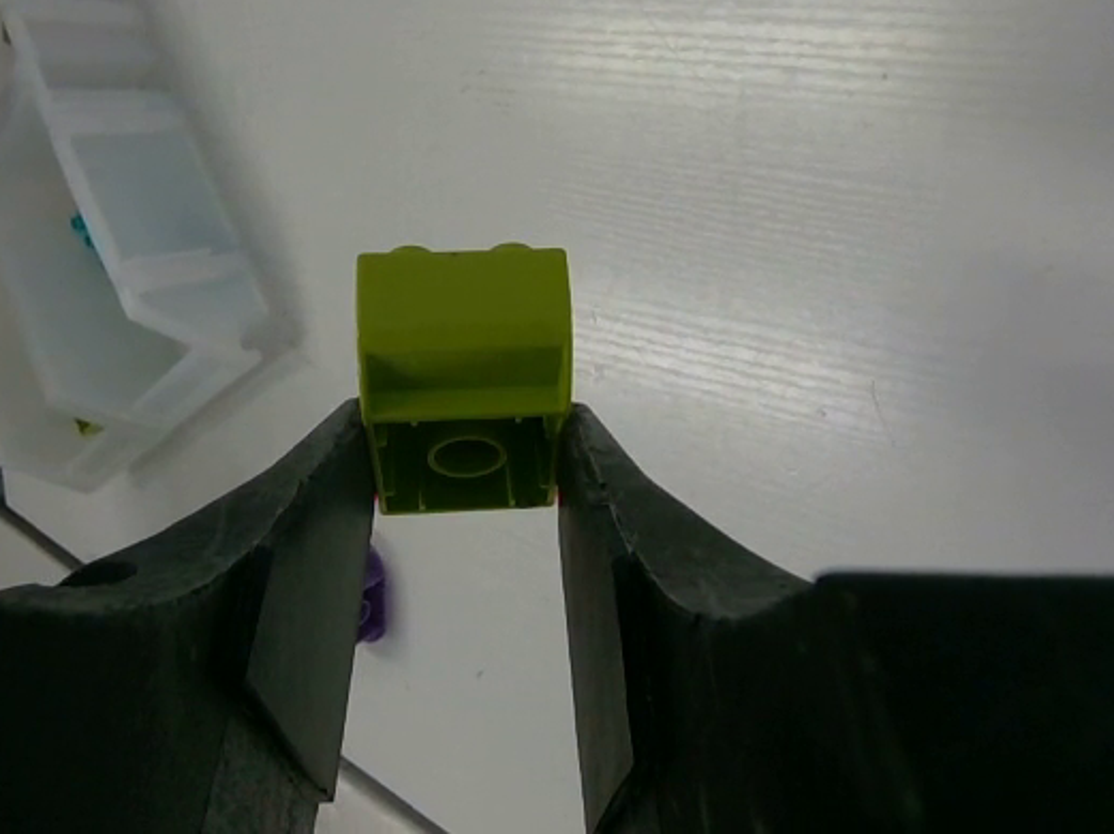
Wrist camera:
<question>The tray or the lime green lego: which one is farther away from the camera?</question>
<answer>the tray</answer>
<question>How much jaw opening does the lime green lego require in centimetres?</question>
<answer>roughly 3.2 cm</answer>
